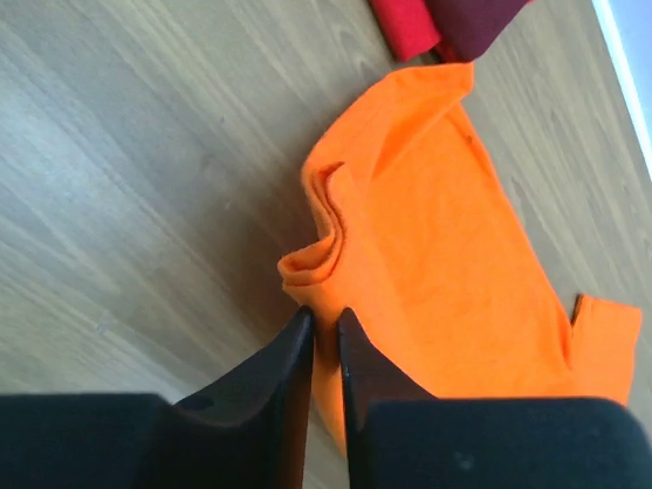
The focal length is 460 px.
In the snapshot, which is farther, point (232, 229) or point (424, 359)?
point (424, 359)

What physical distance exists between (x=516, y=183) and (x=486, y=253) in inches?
3.18

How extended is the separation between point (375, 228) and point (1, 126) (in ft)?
0.698

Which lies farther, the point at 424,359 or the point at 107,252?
the point at 424,359

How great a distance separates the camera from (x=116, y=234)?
9.19 inches

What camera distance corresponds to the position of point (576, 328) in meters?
0.473

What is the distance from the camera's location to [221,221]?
10.35 inches

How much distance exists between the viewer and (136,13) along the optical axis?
0.776 ft

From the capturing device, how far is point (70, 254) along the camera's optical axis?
0.223 meters

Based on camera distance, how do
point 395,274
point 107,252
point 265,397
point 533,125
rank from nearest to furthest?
point 265,397, point 107,252, point 395,274, point 533,125

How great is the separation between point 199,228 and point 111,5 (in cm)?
11.7

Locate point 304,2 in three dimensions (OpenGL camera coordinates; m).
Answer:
(-0.013, 0.150, -0.289)

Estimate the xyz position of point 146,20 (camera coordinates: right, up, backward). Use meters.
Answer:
(-0.091, 0.114, -0.239)

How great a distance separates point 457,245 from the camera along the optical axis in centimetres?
36.5

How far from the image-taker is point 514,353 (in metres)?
0.411

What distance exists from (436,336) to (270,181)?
0.586 feet

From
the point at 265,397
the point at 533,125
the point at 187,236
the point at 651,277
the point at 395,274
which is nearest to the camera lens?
the point at 265,397

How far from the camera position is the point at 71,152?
22.2cm

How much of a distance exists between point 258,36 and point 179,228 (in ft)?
0.399

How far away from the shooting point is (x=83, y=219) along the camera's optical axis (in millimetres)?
225

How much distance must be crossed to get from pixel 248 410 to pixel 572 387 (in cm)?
49.3

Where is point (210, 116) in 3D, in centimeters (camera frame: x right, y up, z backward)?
(-6.4, 7.1, -25.8)

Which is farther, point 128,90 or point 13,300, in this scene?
point 128,90
